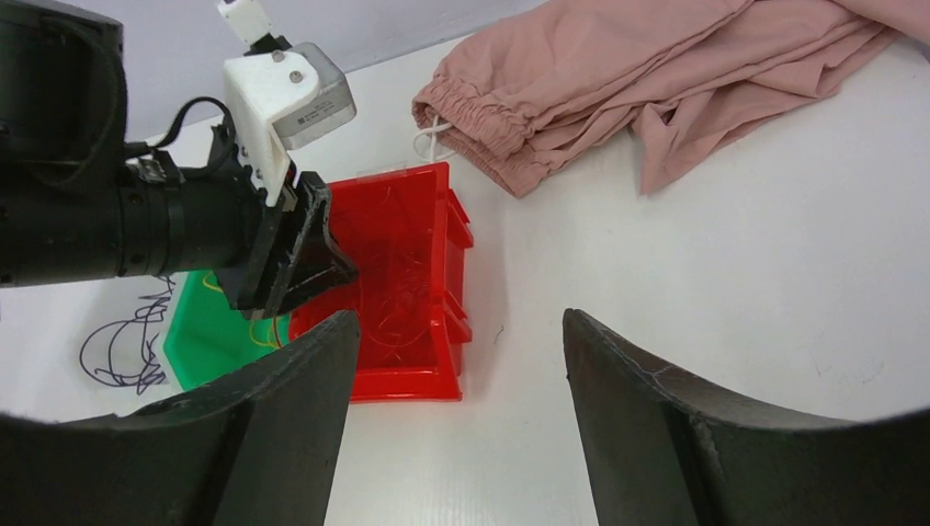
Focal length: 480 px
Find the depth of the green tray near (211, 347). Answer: 41.6 cm.
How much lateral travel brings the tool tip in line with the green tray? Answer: Left: 22.0 cm.
